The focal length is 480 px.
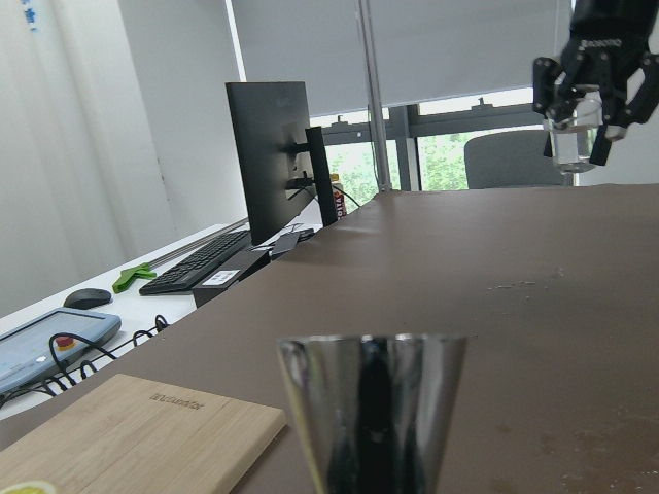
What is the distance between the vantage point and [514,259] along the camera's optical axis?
0.786 metres

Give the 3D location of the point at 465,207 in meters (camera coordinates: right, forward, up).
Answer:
(0.323, 1.141, 0.101)

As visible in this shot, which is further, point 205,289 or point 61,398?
point 205,289

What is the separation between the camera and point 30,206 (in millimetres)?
2430

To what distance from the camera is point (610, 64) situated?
1.505 ft

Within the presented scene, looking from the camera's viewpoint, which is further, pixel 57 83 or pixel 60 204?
pixel 60 204

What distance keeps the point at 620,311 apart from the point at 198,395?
0.503 metres

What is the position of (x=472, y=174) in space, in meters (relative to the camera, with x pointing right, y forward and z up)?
(0.702, 2.371, 0.373)

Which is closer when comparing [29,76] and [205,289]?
[205,289]

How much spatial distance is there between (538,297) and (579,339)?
0.379 ft

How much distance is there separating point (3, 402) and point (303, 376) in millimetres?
844

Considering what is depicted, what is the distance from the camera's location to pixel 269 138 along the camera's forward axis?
1031 mm

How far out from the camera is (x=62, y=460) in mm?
431

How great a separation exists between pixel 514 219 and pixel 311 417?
97.1cm

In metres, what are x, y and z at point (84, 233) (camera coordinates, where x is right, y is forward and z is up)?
(-1.306, 2.548, 0.089)

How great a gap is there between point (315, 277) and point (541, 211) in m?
0.529

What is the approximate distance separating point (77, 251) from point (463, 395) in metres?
2.621

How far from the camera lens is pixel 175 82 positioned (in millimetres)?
2413

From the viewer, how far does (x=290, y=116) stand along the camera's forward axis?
3.866ft

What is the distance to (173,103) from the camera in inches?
94.34

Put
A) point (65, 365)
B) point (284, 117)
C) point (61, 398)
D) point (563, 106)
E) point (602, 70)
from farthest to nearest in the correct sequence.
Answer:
1. point (284, 117)
2. point (65, 365)
3. point (61, 398)
4. point (563, 106)
5. point (602, 70)

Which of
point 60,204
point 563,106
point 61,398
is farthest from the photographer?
point 60,204

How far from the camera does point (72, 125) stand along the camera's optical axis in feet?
7.649
